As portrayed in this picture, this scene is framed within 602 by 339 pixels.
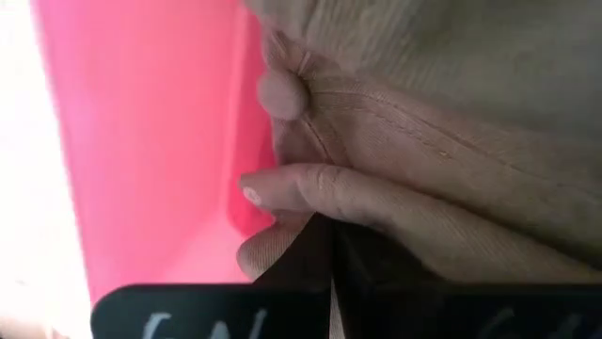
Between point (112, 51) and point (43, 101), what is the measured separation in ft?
0.126

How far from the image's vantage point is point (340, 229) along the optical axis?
0.288 ft

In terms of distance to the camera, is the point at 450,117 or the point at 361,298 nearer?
the point at 361,298

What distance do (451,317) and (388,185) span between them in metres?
0.060

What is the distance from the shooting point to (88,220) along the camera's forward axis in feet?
0.466

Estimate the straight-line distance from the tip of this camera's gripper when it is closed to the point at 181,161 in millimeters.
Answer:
64

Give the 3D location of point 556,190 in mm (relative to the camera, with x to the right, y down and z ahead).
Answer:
(67, 5, 80)

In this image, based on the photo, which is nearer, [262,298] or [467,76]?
[262,298]

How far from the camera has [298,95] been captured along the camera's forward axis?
0.339 ft

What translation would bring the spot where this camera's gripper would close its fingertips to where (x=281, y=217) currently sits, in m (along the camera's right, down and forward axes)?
(-0.018, -0.002, 0.007)

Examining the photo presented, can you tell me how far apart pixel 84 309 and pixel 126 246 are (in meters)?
0.070

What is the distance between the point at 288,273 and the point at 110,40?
9.7 cm

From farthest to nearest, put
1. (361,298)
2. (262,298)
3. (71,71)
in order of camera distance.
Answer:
(71,71) > (361,298) > (262,298)

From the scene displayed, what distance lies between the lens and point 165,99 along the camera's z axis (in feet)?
0.354

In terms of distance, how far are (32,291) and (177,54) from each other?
0.175 m

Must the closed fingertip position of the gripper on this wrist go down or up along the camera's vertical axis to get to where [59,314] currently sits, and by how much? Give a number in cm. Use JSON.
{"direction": "down", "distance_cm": 6.7}

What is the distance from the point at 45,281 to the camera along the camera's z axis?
0.553 ft

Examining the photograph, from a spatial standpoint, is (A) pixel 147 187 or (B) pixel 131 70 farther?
(A) pixel 147 187

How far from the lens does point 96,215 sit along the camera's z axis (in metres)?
0.140

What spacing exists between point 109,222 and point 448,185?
5.67 inches

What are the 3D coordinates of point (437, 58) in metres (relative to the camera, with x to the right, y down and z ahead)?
(0.035, -0.030, 0.079)

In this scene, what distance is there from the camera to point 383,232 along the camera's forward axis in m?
0.092

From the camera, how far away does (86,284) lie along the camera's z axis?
6.52 inches

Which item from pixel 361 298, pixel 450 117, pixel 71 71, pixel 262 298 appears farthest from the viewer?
pixel 71 71

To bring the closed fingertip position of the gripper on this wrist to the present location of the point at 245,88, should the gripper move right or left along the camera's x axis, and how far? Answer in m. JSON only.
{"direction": "left", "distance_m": 0.031}

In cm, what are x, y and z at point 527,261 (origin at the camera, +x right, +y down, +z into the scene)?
(5.7, 2.2, 7.6)

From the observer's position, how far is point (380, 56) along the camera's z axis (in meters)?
0.083
